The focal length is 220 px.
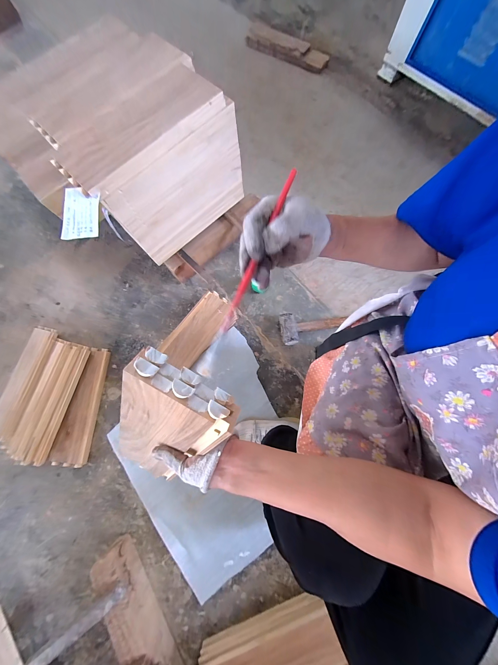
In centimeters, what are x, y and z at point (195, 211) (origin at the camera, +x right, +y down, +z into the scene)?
(-17.1, -38.2, 70.5)

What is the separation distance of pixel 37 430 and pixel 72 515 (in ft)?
0.948

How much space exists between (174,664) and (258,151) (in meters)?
1.747

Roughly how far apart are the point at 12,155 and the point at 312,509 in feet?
3.970

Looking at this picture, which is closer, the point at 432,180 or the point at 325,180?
the point at 432,180

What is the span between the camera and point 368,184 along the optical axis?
3.061 ft

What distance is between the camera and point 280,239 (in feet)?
0.747

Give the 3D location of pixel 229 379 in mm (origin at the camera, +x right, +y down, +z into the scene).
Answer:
(-67, 162, 762)

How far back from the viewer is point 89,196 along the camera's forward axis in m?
0.465

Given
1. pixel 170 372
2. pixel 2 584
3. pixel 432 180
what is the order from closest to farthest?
pixel 170 372 → pixel 432 180 → pixel 2 584

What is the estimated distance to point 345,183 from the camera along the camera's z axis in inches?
38.24

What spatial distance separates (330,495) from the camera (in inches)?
9.57

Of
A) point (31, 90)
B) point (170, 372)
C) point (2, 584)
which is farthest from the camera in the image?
point (31, 90)

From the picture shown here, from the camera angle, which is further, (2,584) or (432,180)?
(2,584)

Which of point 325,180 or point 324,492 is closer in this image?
point 324,492

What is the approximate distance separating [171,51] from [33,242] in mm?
868

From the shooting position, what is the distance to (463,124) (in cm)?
102.2

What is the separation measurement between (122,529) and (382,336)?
0.908 metres

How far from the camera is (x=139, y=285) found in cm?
87.9

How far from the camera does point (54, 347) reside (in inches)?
31.18

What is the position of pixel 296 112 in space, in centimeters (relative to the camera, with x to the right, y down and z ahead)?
(22.2, -102.1, 103.6)

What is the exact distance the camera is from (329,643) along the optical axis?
528 millimetres

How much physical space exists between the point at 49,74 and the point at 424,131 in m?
1.705
